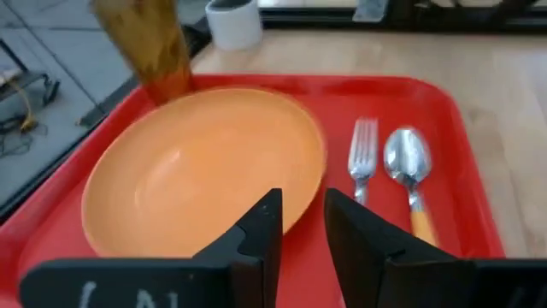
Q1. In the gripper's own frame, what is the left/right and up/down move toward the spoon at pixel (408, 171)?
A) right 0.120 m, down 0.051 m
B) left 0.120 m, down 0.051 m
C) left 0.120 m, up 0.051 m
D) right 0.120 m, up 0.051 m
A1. A

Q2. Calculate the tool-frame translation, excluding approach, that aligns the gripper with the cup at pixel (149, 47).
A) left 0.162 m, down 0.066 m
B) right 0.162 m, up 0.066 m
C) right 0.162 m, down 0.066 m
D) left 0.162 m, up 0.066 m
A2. D

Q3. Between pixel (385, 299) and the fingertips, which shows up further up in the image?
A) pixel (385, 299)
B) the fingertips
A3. B

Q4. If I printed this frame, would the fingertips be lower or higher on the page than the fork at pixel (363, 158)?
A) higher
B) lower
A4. B

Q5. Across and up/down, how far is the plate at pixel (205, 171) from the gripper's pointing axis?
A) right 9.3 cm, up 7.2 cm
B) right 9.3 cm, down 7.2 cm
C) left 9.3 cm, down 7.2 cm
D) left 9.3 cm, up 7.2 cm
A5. C

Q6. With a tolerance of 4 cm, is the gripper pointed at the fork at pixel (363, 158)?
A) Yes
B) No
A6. B

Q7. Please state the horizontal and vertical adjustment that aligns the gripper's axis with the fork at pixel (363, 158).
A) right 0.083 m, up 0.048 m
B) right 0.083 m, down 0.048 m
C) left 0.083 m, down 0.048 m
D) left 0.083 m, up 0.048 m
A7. B

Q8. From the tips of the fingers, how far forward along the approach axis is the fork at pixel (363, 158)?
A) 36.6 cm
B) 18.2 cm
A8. B

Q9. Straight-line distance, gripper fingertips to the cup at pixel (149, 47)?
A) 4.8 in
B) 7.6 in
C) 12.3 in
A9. C

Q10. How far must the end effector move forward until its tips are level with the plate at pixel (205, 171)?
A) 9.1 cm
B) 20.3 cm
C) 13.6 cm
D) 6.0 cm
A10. B

